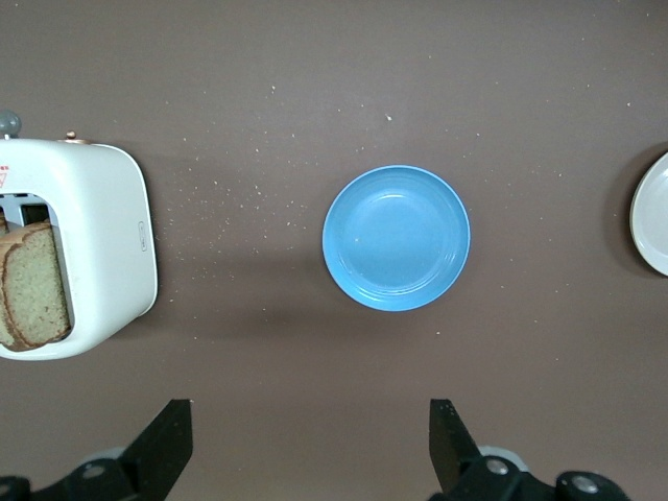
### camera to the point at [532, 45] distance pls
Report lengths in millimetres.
519mm

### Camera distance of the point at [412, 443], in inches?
24.8in

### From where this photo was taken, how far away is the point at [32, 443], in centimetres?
60.5cm

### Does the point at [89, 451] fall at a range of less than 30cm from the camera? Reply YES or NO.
NO

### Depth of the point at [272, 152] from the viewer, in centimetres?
53.5cm

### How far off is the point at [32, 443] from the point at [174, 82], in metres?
0.570m

